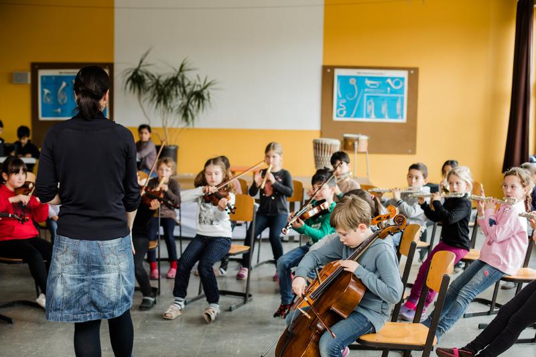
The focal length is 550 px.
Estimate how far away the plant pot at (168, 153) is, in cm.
735.9
